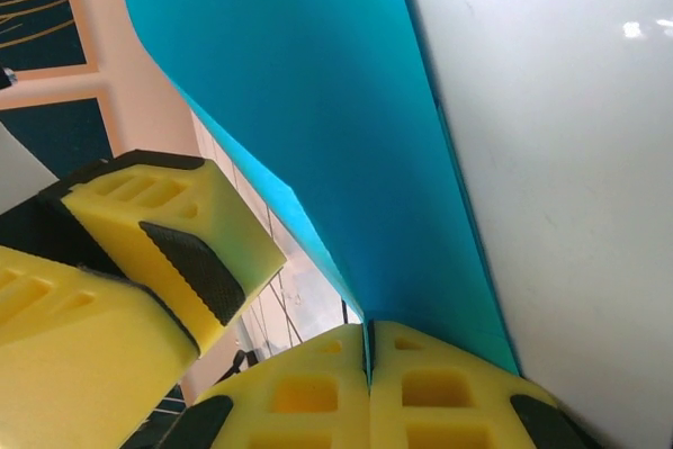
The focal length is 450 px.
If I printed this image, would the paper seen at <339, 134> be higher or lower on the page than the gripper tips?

In the image, the paper seen at <339, 134> appears higher than the gripper tips.

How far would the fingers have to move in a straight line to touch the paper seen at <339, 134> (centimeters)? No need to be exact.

Measured from the fingertips, the paper seen at <339, 134> is 5 centimeters away.

